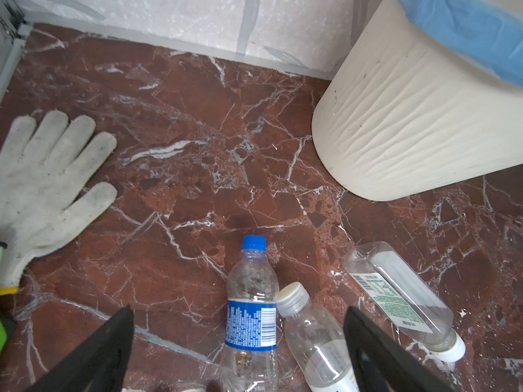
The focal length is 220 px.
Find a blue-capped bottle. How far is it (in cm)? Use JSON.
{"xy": [252, 305], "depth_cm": 23.6}
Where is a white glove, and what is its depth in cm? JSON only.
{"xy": [34, 189], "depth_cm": 26.9}
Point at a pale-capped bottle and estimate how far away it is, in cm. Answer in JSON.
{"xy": [312, 335], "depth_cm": 24.3}
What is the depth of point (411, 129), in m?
0.232
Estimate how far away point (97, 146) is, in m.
0.302
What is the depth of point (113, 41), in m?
0.365
